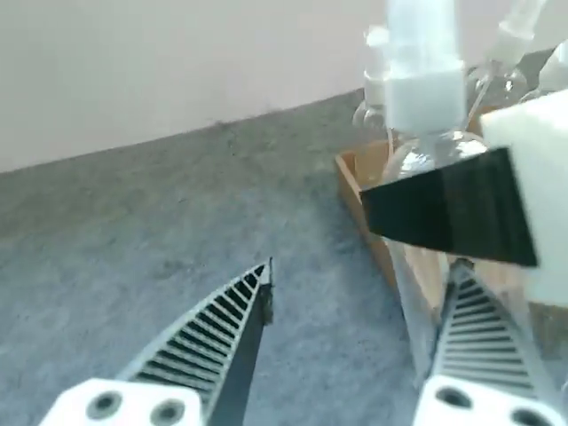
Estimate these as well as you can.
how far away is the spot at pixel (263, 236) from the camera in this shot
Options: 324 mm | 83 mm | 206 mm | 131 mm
324 mm
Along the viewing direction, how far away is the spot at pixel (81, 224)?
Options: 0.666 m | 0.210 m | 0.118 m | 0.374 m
0.374 m
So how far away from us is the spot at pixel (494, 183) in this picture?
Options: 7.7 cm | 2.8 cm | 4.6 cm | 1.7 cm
7.7 cm
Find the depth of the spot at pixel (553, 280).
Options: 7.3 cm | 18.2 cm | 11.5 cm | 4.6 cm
7.3 cm
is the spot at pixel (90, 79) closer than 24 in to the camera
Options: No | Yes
Yes
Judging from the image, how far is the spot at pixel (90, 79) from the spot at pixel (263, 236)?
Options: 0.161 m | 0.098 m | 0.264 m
0.264 m
